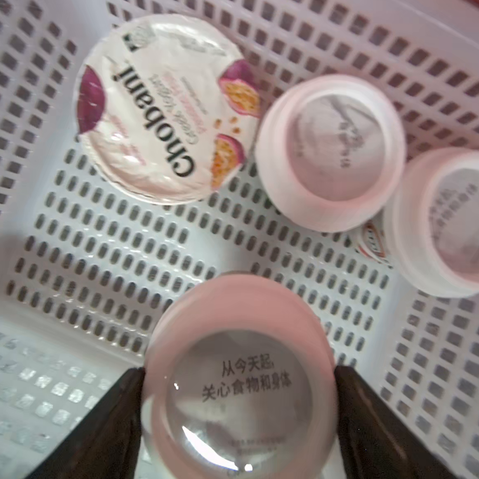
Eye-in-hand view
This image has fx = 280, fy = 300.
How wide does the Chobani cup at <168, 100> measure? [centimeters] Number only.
9.5

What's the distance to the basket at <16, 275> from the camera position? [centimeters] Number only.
19.4

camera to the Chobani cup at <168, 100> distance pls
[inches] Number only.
5.9

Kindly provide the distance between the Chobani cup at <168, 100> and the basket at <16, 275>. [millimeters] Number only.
157

